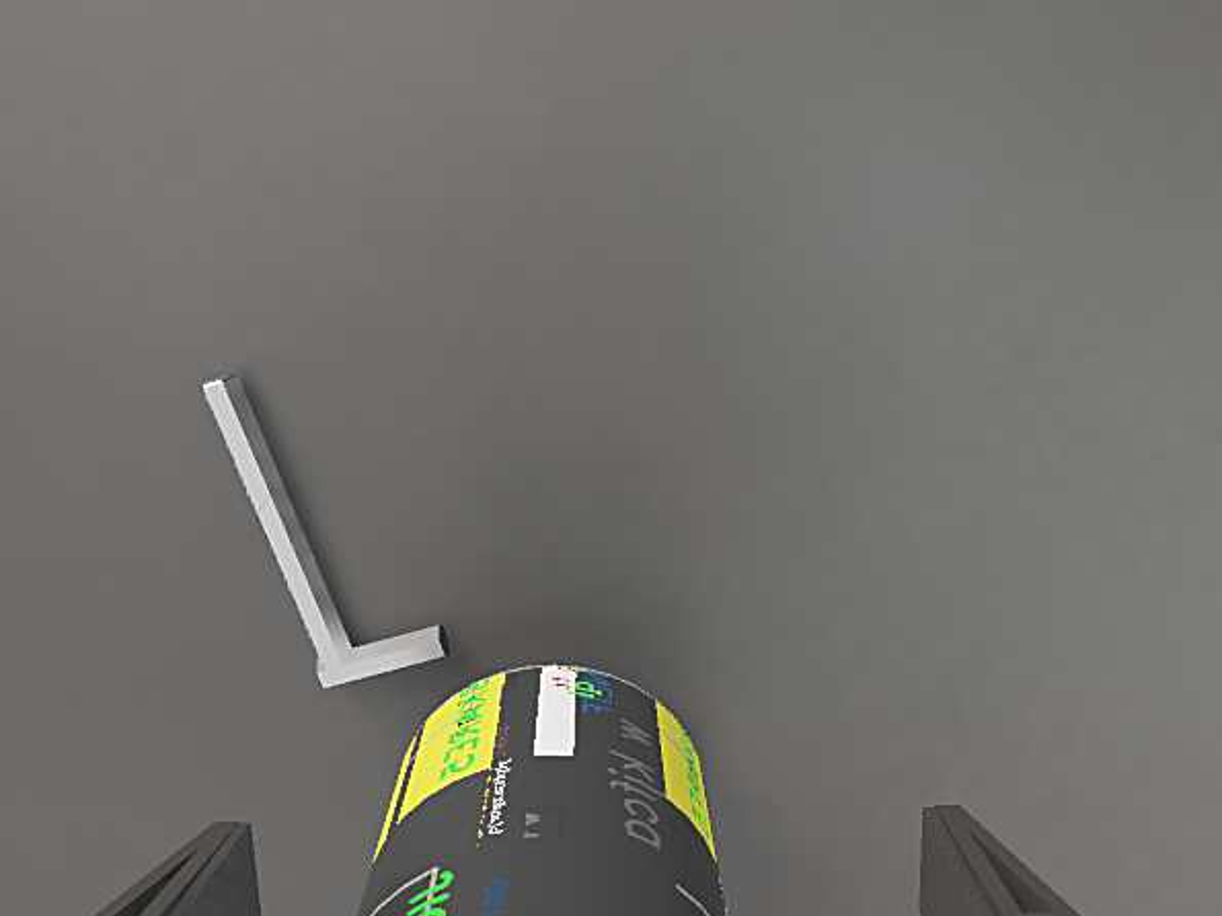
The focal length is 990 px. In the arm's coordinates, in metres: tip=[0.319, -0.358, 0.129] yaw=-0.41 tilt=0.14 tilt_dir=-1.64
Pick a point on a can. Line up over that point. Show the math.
Can: at (545, 845)
Spot straight below the gripper: (590, 607)
Offset right in the picture: about -0.008 m
Offset up in the picture: about -0.012 m
Picture right, in the arm's axes = (cos(yaw), sin(yaw)) = (cos(-0.41), sin(-0.41)) = (0.917, -0.399)
Picture up, in the arm's axes = (-sin(yaw), cos(yaw)) = (0.399, 0.917)
Move = offset right * picture right + offset up * picture up = -0.008 * (0.917, -0.399) + (-0.012) * (0.399, 0.917) = (-0.012, -0.008) m
New position = tip + move = (0.319, -0.358) + (-0.012, -0.008) = (0.307, -0.366) m
Distance to move = sqrt((-0.012)^2 + (-0.008)^2) = 0.014 m
Lined up already (within 0.02 m)? 0.014 < 0.02, so yes
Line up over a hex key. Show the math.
Hex key: at (300, 557)
Spot straight below the gripper: (590, 607)
Offset right in the picture: about -0.063 m
Offset up in the picture: about 0.019 m
Picture right, in the arm's axes = (cos(yaw), sin(yaw)) = (cos(-0.41), sin(-0.41)) = (0.917, -0.399)
Picture up, in the arm's axes = (-sin(yaw), cos(yaw)) = (0.399, 0.917)
Move = offset right * picture right + offset up * picture up = -0.063 * (0.917, -0.399) + 0.019 * (0.399, 0.917) = (-0.050, 0.043) m
New position = tip + move = (0.319, -0.358) + (-0.050, 0.043) = (0.269, -0.315) m
Distance to move = sqrt((-0.050)^2 + 0.043^2) = 0.066 m
Lined up already (within 0.02 m)? 0.066 >= 0.02, so no
